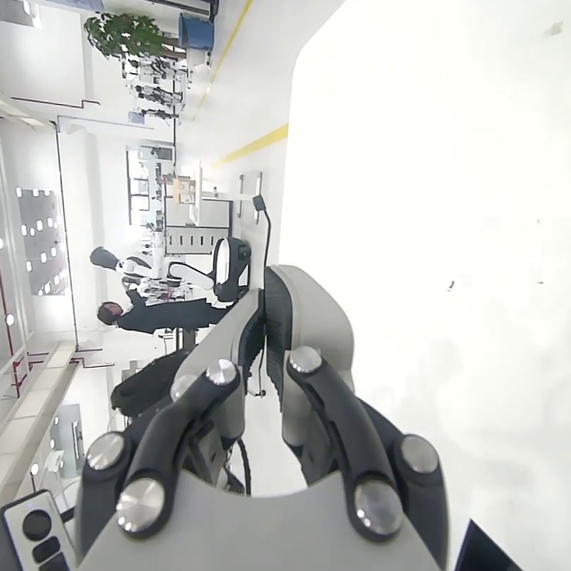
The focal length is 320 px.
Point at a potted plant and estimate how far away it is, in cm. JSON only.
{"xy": [120, 36], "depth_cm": 428.3}
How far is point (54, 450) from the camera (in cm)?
585.9
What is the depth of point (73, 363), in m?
6.38
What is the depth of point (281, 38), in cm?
237.0
